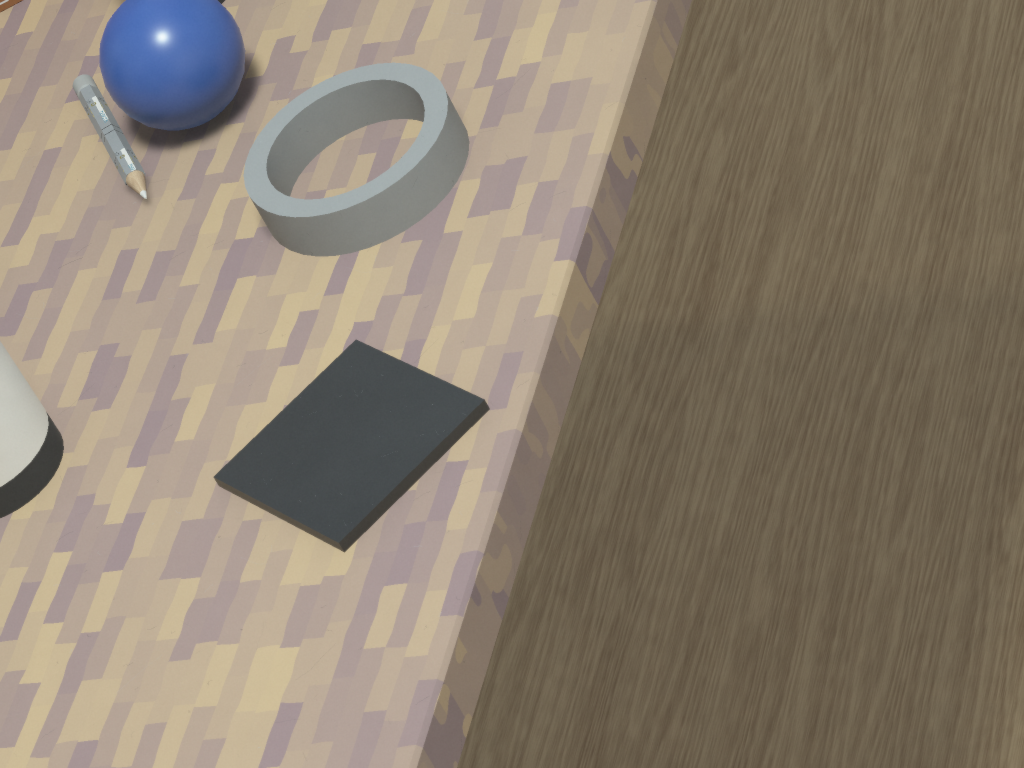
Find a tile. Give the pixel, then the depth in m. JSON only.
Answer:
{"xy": [351, 444], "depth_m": 1.758}

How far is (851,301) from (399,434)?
1.400 m

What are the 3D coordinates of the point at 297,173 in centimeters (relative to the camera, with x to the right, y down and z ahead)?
(-9.6, -9.4, 191.6)

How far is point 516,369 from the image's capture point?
1.760 metres

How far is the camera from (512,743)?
115.31 inches

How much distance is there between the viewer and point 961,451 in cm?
295.9

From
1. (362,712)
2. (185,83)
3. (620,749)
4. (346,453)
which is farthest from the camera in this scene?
(620,749)

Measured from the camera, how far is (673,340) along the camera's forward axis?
3165 mm

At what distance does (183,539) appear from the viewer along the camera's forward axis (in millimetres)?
1767

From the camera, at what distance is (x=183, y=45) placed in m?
1.931

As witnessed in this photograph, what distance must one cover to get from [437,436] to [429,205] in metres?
0.154

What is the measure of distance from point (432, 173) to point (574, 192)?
67 millimetres

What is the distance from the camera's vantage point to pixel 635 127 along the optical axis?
6.136 feet

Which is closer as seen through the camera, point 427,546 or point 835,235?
point 427,546

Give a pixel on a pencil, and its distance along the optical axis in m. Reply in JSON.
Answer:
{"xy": [110, 134], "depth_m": 1.982}

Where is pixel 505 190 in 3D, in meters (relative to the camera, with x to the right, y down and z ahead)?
(-0.003, -0.083, 1.849)

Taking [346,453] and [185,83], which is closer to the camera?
[346,453]

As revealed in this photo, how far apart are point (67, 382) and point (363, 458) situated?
0.187 meters

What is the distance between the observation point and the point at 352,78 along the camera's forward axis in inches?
75.26
